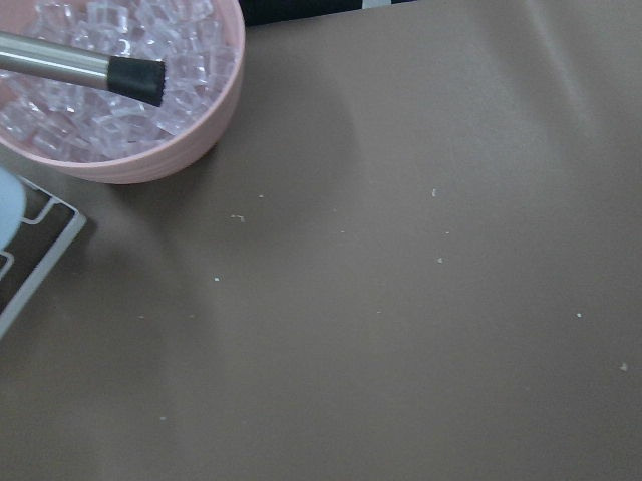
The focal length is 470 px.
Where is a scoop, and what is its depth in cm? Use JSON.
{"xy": [136, 79], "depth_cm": 31.3}
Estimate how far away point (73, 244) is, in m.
0.380
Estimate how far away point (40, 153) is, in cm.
33.3
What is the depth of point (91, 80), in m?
0.307
